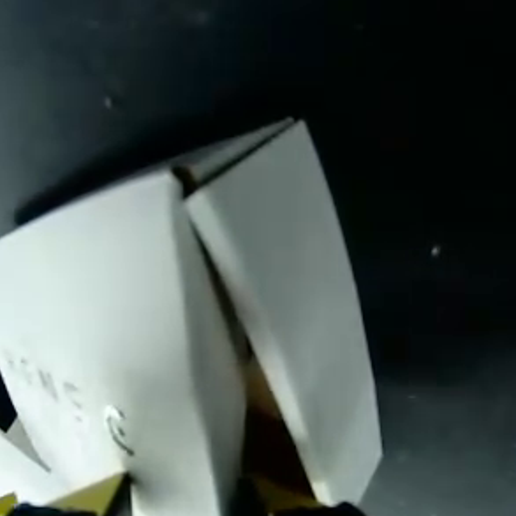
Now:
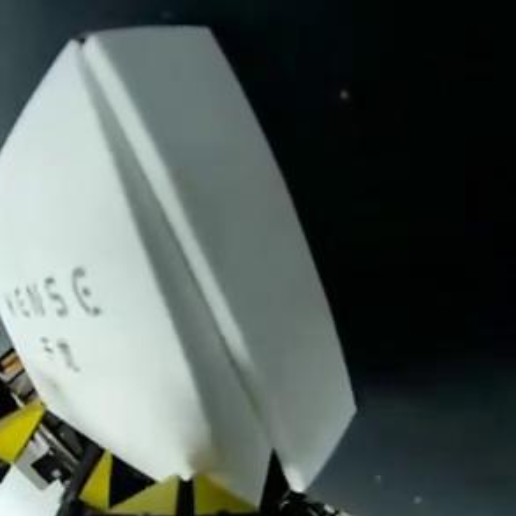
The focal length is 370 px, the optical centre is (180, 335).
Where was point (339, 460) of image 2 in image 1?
[368, 488]
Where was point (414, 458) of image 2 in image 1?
[434, 494]
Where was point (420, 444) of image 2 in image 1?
[440, 487]
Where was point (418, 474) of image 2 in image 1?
[436, 503]
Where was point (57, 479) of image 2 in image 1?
hidden
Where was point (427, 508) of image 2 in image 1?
out of view
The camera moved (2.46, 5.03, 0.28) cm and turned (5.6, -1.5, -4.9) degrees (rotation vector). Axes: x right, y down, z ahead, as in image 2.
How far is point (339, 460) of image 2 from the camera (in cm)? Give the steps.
Match in image 1: (368, 488)
Lens distortion: too large to triangulate
Depth: about 15.8 cm
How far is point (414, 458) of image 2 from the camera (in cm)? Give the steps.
Match in image 1: (434, 494)
Lens distortion: too large to triangulate
Depth: about 12.0 cm
